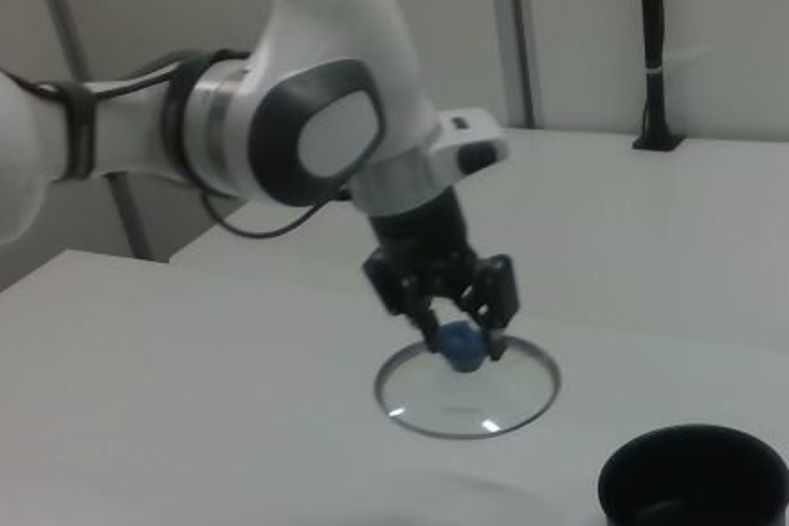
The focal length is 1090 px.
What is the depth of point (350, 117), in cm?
74.5
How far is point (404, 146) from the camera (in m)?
0.81
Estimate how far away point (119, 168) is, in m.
0.77
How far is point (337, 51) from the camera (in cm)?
74.7
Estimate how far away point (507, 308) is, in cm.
92.2
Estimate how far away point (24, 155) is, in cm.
58.6
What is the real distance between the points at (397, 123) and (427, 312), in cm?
22.0
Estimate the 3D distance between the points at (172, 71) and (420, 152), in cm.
18.6
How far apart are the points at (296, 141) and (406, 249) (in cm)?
17.2
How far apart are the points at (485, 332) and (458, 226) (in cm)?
10.4
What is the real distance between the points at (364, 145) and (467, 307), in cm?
20.0
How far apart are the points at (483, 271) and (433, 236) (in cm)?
5.5
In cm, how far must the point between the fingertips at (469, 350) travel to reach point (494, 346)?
4.0
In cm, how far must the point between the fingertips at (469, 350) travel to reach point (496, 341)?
4.5
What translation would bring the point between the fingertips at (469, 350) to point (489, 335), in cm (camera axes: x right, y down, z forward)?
1.8, -1.2, -4.3
